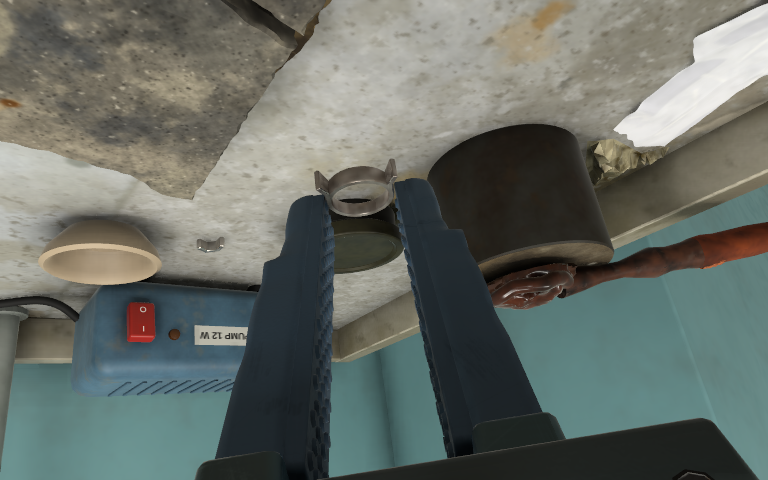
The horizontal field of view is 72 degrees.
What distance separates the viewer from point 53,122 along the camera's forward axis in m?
0.16

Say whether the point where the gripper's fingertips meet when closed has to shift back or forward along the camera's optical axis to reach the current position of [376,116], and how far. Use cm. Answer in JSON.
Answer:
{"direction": "forward", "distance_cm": 7.3}

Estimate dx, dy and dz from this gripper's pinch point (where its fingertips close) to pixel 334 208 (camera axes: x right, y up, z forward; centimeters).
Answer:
(-0.9, 0.1, -0.4)

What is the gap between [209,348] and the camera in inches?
14.70

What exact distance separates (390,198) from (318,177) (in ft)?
0.08

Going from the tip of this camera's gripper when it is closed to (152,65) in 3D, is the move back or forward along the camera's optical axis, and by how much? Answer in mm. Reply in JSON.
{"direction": "back", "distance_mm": 20}

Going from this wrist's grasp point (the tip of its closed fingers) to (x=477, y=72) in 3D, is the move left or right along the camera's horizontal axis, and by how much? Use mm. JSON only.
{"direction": "right", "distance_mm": 46}

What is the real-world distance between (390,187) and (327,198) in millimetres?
19

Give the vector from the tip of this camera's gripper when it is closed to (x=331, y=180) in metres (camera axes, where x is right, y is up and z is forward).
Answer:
(-0.009, 0.008, -0.012)

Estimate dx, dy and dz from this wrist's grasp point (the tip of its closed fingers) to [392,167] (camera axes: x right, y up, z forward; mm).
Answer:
(9, 12, -15)

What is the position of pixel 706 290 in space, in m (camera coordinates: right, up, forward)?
(0.294, -0.046, 0.477)

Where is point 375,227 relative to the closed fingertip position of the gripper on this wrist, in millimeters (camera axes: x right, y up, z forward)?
(2, -2, 136)

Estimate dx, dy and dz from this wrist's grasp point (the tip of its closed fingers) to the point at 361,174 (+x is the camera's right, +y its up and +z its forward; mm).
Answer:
(0, 10, -15)

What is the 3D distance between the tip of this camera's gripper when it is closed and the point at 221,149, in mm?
61

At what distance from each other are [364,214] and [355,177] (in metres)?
0.02

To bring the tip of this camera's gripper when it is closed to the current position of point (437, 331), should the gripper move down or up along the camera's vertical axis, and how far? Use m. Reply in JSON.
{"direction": "down", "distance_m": 0.026}

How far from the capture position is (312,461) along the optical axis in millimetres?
79

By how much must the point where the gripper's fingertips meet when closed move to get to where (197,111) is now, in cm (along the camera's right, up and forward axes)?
(-5.3, 3.2, 0.1)

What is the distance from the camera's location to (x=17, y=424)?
42.7cm

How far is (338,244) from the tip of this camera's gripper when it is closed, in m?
0.15
